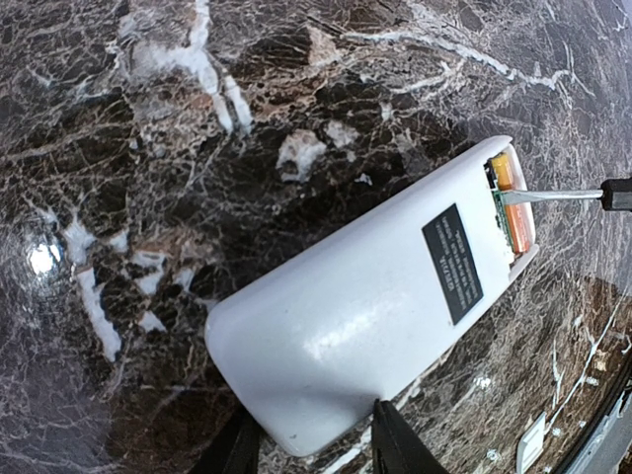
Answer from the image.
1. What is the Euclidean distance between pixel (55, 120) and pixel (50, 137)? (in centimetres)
About 0.5 cm
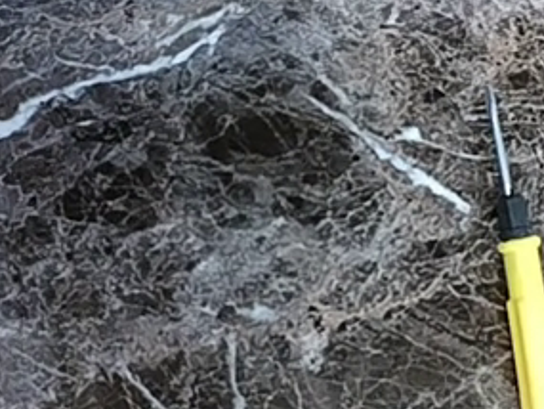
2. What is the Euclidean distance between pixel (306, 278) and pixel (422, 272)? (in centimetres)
About 5.0 cm
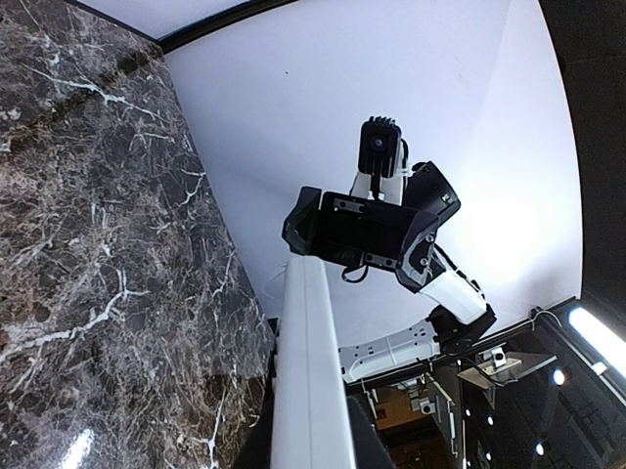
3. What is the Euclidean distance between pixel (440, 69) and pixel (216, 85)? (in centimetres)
About 50.7 cm
